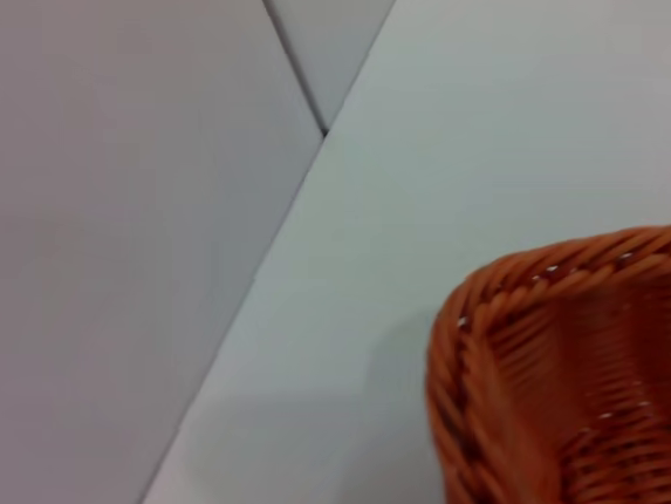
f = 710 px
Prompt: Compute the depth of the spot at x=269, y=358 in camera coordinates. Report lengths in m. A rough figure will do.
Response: around 0.32 m

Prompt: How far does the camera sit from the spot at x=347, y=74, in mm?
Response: around 372 mm

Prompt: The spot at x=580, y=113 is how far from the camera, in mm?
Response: around 344 mm

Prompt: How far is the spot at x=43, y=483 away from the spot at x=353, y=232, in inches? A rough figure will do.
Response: around 7 in

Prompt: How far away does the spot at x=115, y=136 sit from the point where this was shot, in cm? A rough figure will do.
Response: around 24 cm

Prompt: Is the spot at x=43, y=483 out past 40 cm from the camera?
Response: nope

